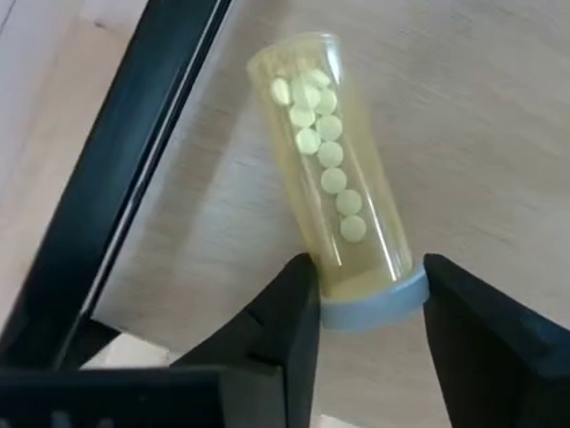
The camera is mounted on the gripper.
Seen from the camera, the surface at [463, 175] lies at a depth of 5in.
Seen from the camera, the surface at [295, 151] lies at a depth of 4in.
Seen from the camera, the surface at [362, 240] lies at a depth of 4in.
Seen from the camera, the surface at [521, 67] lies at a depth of 4in.
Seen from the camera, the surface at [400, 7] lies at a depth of 4in.
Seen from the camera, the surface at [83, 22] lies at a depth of 10in.
